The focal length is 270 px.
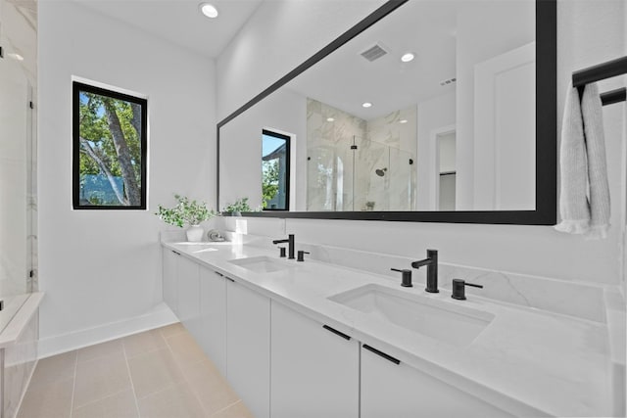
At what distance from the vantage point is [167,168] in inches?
101

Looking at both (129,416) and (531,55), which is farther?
(129,416)

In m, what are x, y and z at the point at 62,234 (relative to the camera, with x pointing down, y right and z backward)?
(0.20, -1.96, -2.08)

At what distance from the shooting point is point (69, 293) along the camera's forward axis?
6.91 ft

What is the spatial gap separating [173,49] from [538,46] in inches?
116

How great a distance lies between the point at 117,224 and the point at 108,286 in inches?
20.9

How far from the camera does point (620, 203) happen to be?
0.68m

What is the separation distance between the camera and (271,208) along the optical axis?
6.70ft

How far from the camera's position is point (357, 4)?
1.35 m

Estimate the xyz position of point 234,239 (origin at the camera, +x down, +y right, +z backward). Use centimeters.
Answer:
(29, -75, -251)

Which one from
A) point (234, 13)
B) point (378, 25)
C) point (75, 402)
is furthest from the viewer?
point (234, 13)

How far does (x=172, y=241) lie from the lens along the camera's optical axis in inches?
102

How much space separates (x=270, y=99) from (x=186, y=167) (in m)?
1.23

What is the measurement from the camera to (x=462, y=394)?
50cm

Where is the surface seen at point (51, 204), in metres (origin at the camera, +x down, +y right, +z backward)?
(-0.04, -2.00, -2.03)

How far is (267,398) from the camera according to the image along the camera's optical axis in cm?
100

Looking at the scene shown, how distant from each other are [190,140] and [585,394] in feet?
9.88

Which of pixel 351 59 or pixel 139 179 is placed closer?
pixel 351 59

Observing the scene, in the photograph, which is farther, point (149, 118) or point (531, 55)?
point (149, 118)

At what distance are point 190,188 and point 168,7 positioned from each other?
5.05ft

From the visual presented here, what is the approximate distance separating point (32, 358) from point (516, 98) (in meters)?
3.12

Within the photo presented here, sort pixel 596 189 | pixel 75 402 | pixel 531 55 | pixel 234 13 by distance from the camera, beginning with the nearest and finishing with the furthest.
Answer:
pixel 596 189
pixel 531 55
pixel 75 402
pixel 234 13

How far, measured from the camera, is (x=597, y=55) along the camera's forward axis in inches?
28.7
